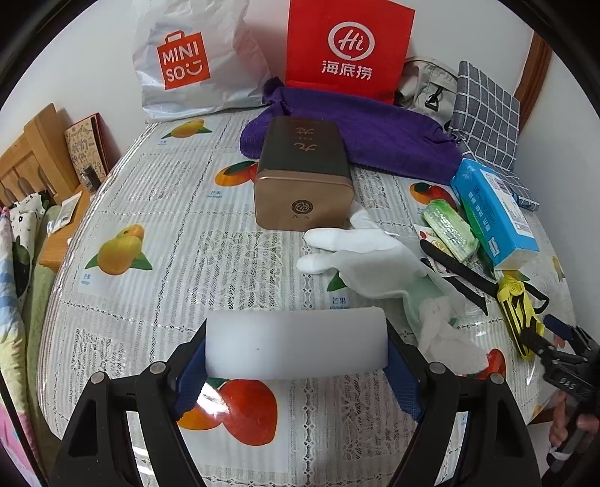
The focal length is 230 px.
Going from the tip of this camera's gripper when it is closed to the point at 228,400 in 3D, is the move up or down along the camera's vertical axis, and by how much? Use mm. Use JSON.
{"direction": "down", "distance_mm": 64}

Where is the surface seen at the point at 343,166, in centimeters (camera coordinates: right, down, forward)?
(3.9, -7.9, 17.9)

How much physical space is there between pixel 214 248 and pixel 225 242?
0.46 inches

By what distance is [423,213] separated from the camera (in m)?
0.232

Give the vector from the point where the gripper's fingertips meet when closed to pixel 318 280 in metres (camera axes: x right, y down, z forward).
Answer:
(0.018, -0.018, 0.061)

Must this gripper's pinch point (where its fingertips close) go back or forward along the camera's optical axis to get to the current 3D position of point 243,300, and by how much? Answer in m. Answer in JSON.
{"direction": "forward", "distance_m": 0.046}

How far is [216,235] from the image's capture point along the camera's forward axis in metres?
0.208

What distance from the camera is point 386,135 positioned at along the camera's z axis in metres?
0.339

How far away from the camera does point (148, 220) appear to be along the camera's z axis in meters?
0.211

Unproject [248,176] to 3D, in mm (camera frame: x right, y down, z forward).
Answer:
(-57, -98, 254)

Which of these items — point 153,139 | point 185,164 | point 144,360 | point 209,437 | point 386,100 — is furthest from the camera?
point 386,100

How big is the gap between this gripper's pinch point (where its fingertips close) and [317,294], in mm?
58

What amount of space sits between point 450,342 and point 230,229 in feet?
0.713

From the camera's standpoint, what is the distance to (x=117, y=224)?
0.668 feet

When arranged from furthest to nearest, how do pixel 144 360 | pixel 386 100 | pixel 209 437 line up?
pixel 386 100 > pixel 144 360 > pixel 209 437

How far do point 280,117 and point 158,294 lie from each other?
219mm

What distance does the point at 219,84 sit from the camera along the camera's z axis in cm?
27.9

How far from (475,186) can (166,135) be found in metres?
0.476

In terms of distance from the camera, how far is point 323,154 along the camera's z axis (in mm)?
185

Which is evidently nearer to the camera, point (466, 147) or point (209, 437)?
point (209, 437)

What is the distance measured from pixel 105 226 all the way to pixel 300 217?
0.228 meters

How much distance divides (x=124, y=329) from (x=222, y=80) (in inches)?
14.59

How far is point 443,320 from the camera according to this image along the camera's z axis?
0.158 meters

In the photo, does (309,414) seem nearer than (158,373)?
No

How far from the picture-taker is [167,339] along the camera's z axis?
0.153 metres

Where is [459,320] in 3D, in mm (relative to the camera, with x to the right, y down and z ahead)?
(162, 59, 181)

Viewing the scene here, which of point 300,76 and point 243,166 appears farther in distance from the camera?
point 300,76
